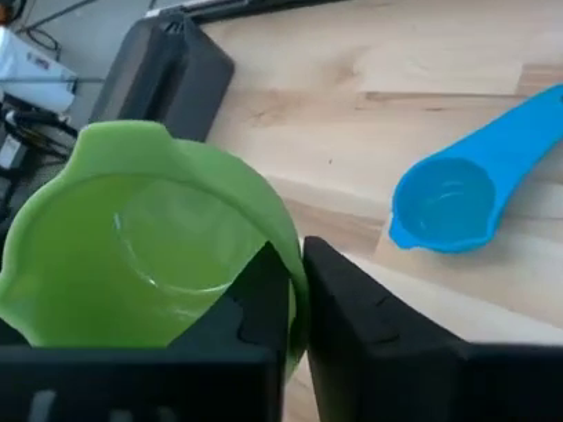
* **remaining fingertip advance to the green cup:** 0.7 inches
* **the green cup lateral position vs fingertips:** 1.7 inches left
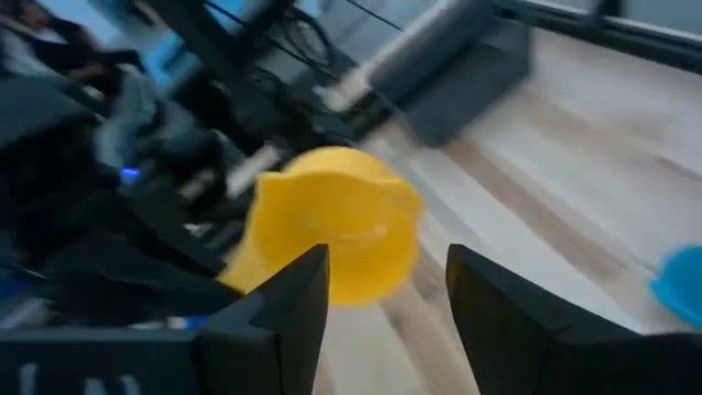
* **remaining fingertip advance to the yellow cup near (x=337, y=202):** 1.6 inches
* **the yellow cup lateral position vs fingertips:** 0.7 inches left
